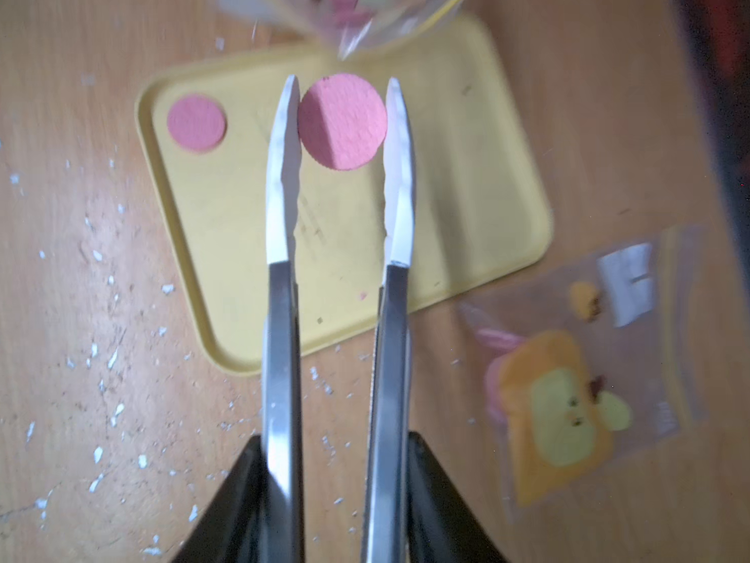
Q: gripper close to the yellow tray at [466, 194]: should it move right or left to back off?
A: left
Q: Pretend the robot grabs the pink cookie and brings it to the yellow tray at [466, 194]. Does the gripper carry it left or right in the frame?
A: right
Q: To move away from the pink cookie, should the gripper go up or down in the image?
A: down
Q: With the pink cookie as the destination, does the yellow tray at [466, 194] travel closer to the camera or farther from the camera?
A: closer
